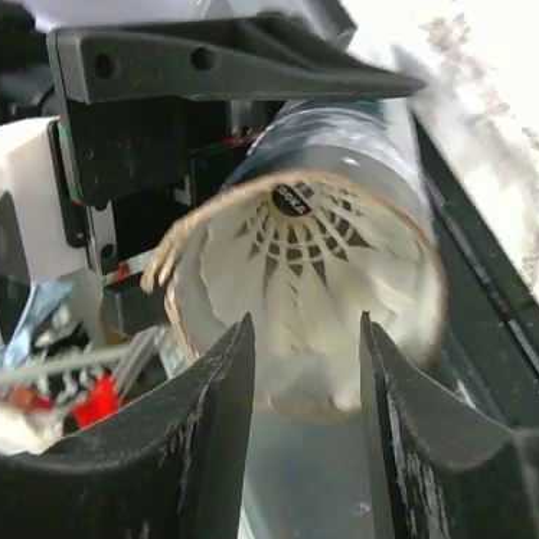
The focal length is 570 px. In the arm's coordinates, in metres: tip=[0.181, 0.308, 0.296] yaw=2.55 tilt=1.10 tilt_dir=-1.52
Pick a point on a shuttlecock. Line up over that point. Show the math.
Shuttlecock: pixel (299, 260)
Going straight down, the gripper lands at: (327, 326)
Error right in the image ~ -0.015 m
Error up in the image ~ 0.017 m
Image right, in the arm's axes = (cos(yaw), sin(yaw)) = (cos(2.55), sin(2.55)) = (-0.830, 0.558)
Image up, in the arm's axes = (-sin(yaw), cos(yaw)) = (-0.558, -0.830)
Move = error right * image right + error up * image up = -0.015 * (-0.830, 0.558) + 0.017 * (-0.558, -0.830) = (0.003, -0.022) m
Goal = tip + move = (0.181, 0.308) + (0.003, -0.022) = (0.184, 0.286) m
Distance to move = sqrt(0.003**2 + (-0.022)**2) = 0.022 m
Lined up already (within 0.02 m)? 0.022 >= 0.02, so no
